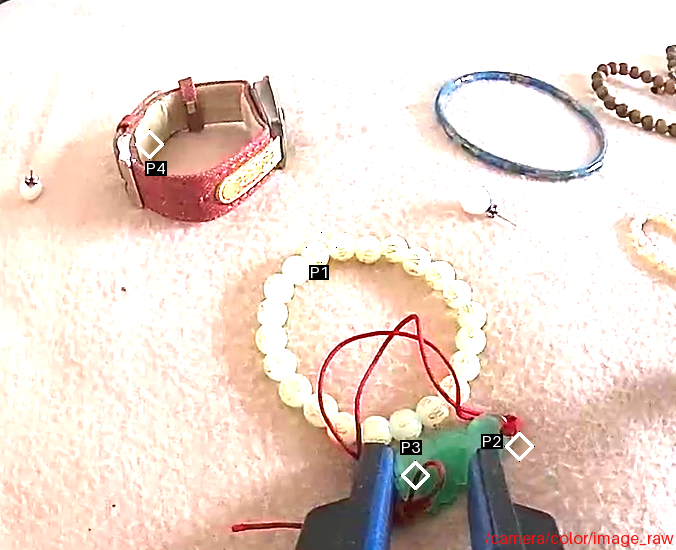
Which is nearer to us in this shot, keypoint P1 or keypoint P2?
keypoint P2
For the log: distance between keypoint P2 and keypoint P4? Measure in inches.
~6.0 inches
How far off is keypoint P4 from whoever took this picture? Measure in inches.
~7.2 inches
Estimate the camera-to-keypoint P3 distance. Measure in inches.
~4.6 inches
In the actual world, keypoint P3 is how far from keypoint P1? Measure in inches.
~2.7 inches
